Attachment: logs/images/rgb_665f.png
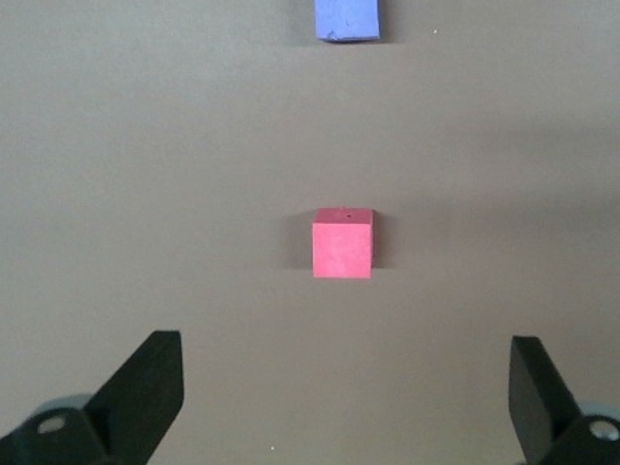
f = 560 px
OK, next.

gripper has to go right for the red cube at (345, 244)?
no
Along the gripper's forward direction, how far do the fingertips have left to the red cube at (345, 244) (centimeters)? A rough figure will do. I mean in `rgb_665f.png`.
approx. 40 cm
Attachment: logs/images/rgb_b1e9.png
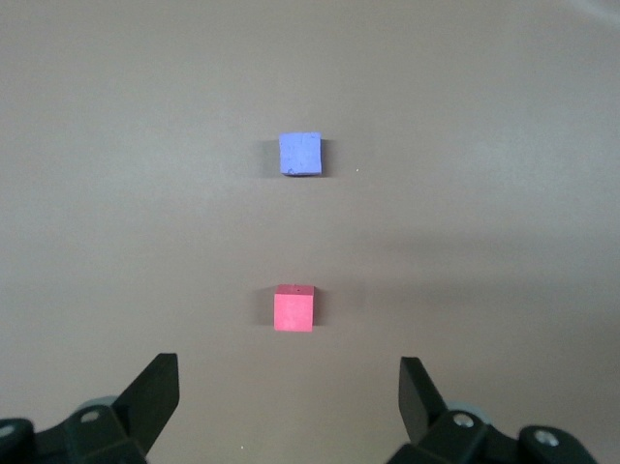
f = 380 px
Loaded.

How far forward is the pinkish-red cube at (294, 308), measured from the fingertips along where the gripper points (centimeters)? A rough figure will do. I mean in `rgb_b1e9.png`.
approx. 41 cm
